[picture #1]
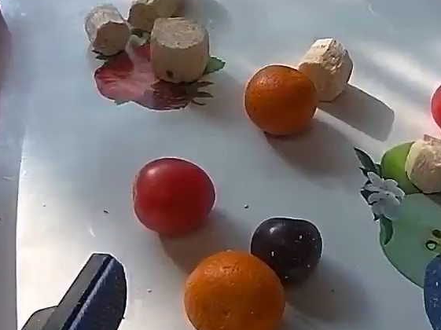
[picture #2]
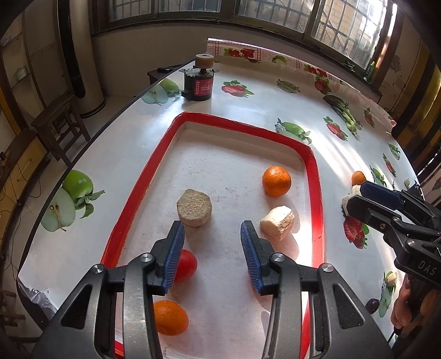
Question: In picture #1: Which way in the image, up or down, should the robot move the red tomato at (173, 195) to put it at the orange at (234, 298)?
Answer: Down.

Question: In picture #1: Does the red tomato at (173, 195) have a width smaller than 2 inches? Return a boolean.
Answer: True

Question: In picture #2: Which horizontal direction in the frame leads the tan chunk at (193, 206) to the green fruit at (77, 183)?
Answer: Left.

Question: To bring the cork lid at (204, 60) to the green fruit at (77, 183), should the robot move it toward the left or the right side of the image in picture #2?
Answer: Left.

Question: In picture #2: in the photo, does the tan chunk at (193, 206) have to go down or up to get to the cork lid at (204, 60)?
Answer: Up.

